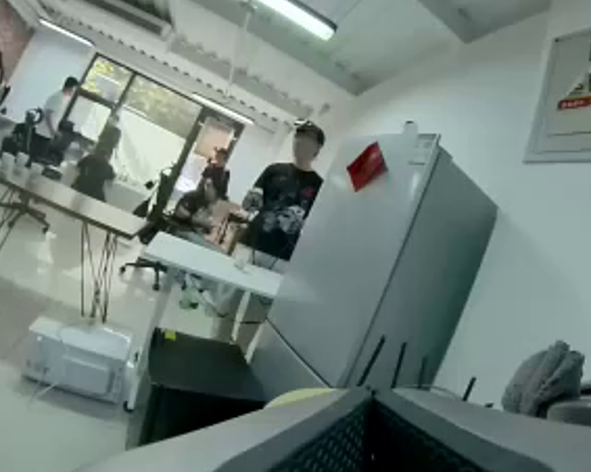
Q1. Which one is closer up, pixel [308, 295] or pixel [560, 372]?
A1. pixel [560, 372]

Q2. Who is nearer to the camera, pixel [544, 293] or pixel [473, 78]?
A2. pixel [544, 293]

Q3. Measure how far pixel [560, 372] and pixel [483, 103] are from each other.
A3. 6.0 feet

